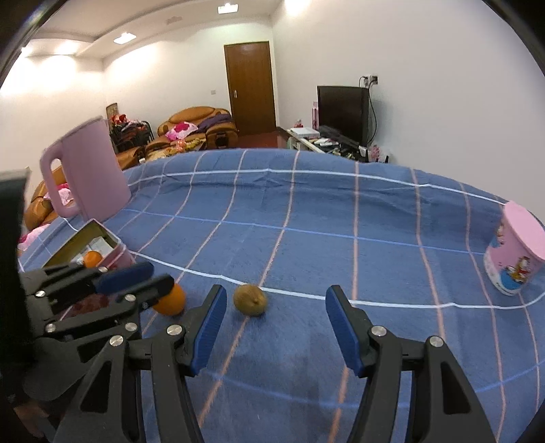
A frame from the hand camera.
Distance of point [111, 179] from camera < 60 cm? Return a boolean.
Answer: True
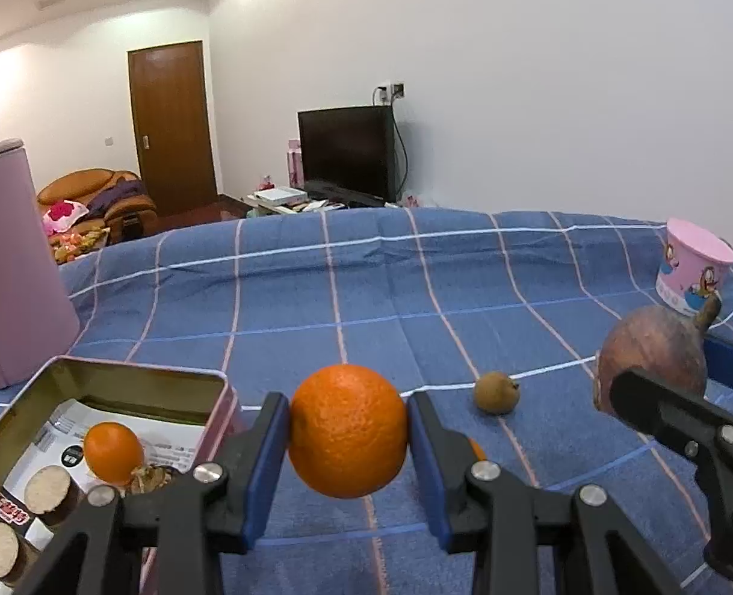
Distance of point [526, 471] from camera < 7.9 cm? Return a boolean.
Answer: False
